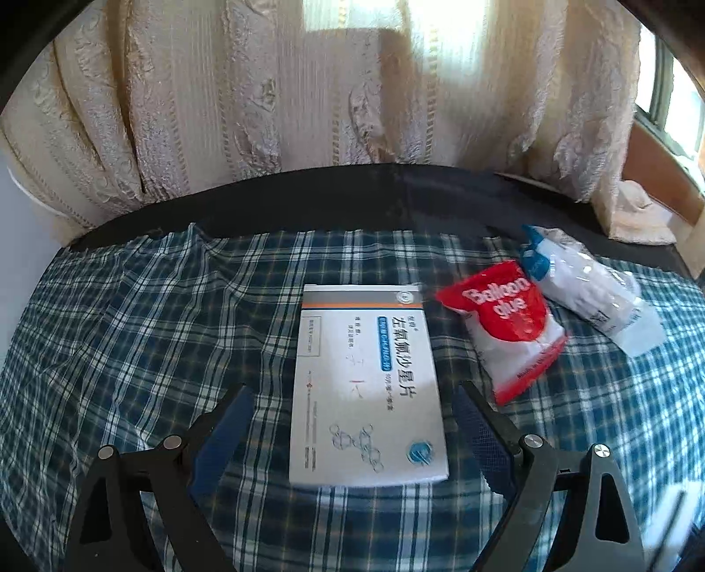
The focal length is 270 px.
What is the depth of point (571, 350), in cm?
13.8
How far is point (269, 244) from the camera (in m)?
0.204
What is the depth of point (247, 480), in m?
0.105
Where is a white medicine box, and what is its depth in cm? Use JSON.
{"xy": [368, 383], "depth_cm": 11.3}
